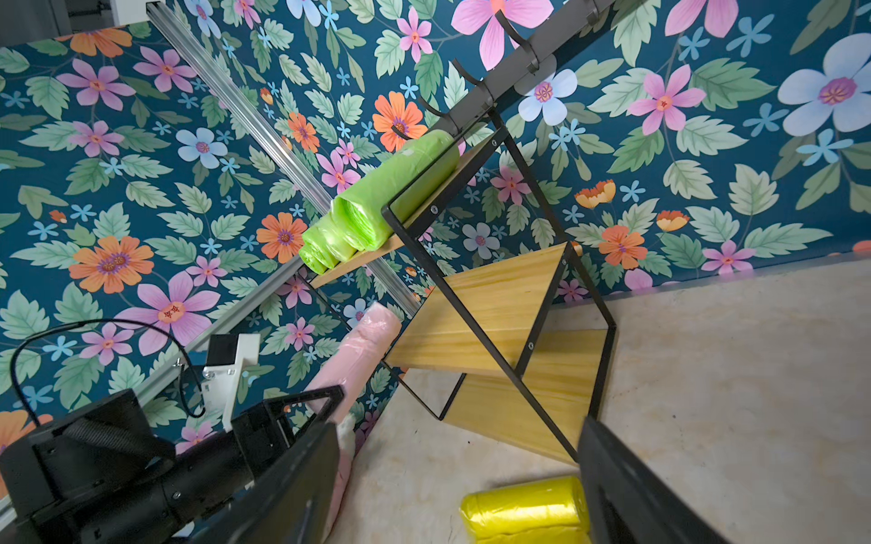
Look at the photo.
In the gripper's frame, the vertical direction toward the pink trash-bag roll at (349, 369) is down.
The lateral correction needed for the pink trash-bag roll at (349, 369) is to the left.
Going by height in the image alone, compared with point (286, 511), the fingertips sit higher.
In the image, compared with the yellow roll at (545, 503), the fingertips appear higher.
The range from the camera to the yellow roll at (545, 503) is 32.5cm.
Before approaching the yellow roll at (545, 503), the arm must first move 10.0cm right and 27.0cm down.
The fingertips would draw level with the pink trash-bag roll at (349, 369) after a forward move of 19.4cm.
